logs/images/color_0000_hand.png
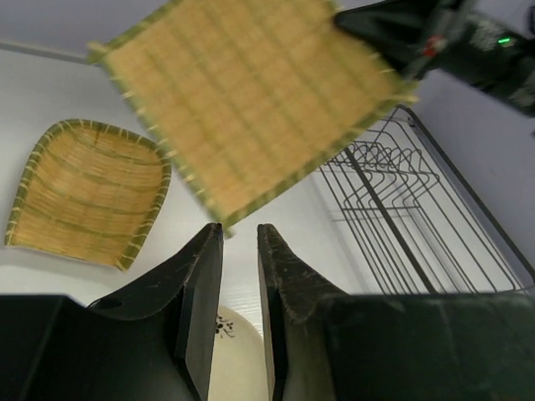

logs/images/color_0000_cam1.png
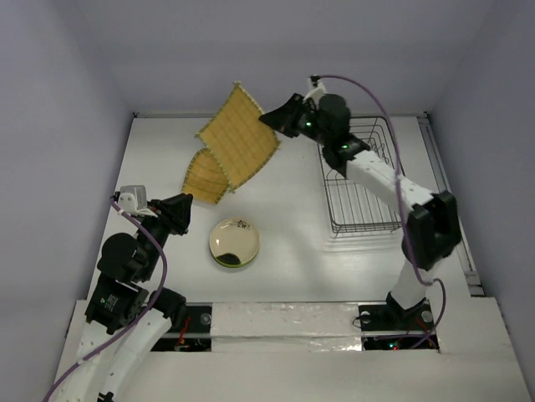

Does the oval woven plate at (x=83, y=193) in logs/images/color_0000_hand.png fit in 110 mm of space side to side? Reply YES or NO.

NO.

